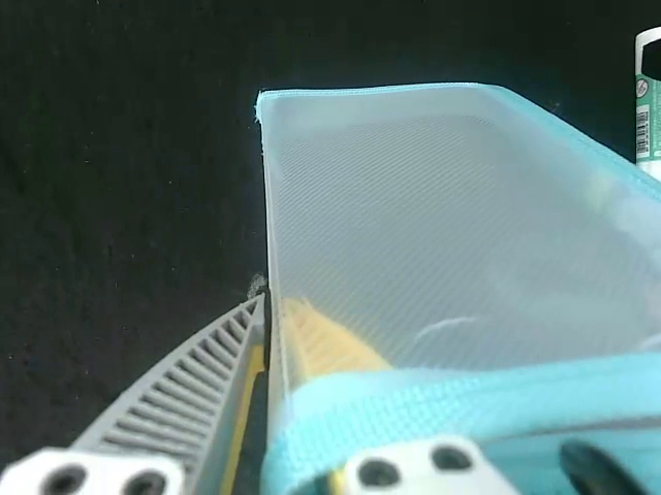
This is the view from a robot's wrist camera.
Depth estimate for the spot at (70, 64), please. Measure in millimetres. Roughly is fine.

246 mm

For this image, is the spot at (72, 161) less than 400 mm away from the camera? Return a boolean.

True

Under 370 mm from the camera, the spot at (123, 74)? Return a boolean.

True

